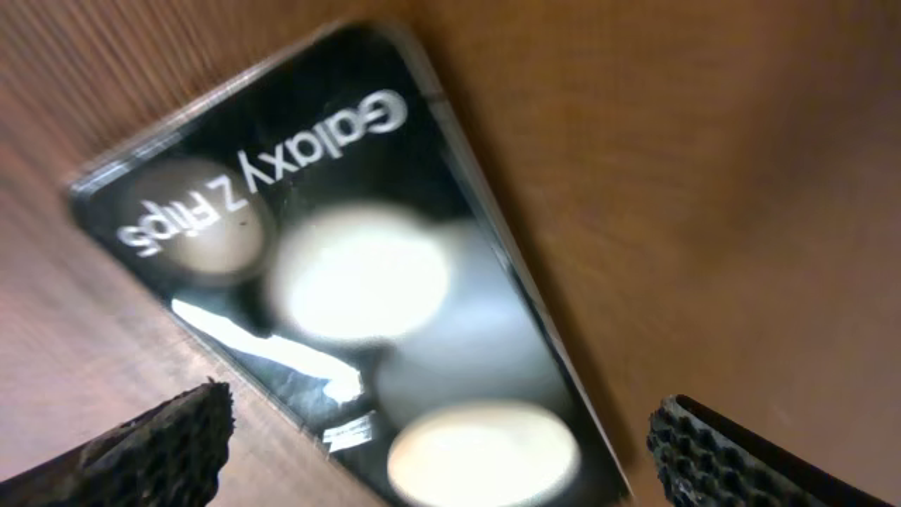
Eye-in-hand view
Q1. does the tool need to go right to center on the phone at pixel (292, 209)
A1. Nope

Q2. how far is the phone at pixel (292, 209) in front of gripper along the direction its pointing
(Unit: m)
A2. About 0.014 meters

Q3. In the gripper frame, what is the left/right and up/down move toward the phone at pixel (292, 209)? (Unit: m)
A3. Left: 0.031 meters, then up: 0.040 meters

